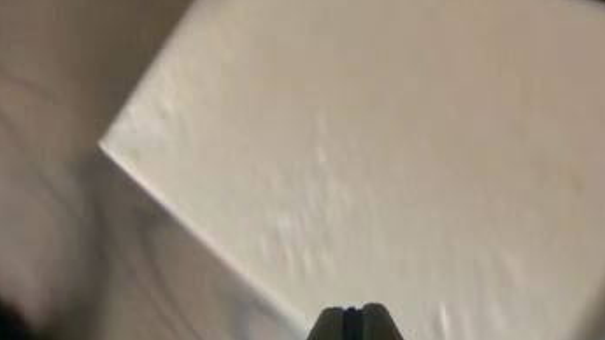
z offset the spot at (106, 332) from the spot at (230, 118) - 22.2 cm
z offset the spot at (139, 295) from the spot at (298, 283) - 22.5 cm
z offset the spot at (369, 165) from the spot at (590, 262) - 4.6 cm
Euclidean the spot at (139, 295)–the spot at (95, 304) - 5.6 cm
